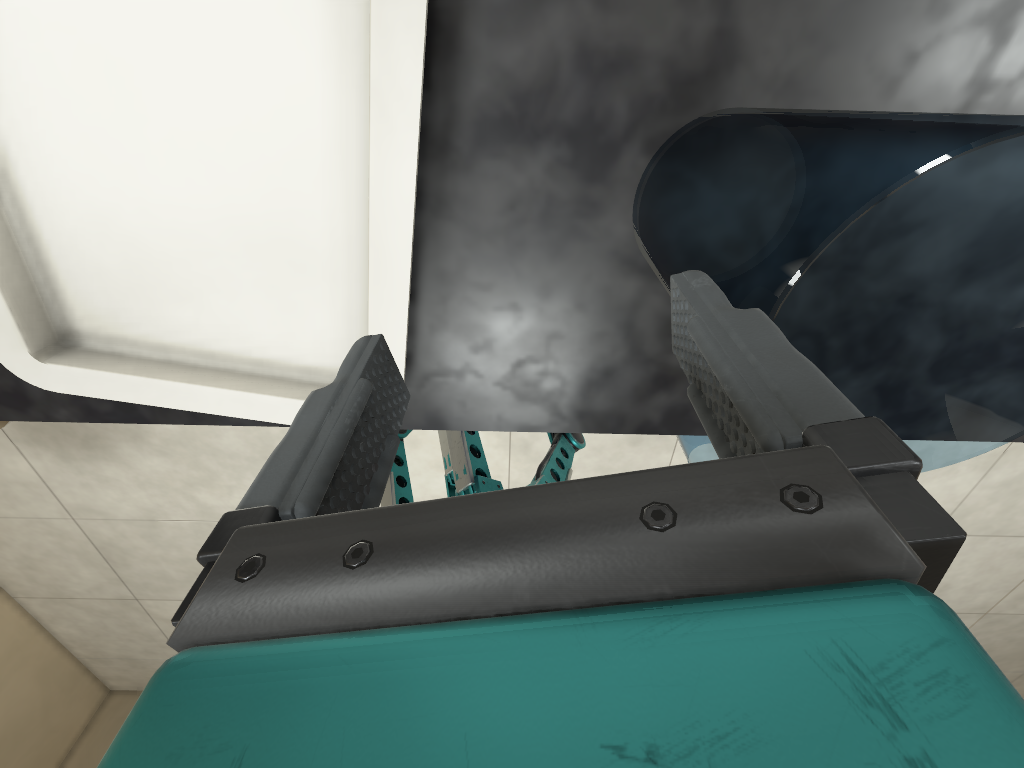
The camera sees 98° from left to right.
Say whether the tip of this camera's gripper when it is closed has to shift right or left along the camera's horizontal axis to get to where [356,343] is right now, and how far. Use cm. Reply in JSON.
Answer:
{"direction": "left", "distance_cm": 5.7}

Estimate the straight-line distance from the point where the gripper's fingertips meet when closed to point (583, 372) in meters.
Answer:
0.180

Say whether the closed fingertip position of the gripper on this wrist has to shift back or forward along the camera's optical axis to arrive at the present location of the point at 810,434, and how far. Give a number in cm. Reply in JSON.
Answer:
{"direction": "back", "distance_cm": 7.7}

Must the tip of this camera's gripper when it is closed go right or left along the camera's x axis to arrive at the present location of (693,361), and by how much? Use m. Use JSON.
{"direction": "right", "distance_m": 0.046}

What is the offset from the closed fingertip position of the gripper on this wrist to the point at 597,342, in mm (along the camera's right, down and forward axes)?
(55, -14, 160)

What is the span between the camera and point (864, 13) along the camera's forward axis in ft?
0.700

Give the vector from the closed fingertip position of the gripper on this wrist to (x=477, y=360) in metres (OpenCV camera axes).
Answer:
(-0.030, -0.002, 0.169)

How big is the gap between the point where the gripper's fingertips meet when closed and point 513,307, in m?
0.150

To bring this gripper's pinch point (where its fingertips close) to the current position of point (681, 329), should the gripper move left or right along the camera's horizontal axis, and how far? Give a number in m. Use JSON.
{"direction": "right", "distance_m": 0.045}

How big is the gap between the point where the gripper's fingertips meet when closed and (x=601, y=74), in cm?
16.6

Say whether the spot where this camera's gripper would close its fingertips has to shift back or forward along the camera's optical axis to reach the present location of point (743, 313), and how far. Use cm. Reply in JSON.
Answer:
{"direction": "back", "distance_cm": 4.3}

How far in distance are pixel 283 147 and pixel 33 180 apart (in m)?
0.146

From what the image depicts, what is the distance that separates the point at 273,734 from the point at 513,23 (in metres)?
0.272

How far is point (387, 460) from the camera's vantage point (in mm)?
133

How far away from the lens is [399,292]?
26.1 centimetres

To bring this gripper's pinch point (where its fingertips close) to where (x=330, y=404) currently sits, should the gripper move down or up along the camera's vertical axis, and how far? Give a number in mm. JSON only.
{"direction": "down", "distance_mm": 20}

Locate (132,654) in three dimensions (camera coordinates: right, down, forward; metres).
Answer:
(-2.111, 1.505, 2.477)

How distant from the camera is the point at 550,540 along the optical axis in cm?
6.0

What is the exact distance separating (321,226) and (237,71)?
79 mm

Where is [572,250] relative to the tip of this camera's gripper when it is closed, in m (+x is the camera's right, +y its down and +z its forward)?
(0.032, -0.068, 0.124)
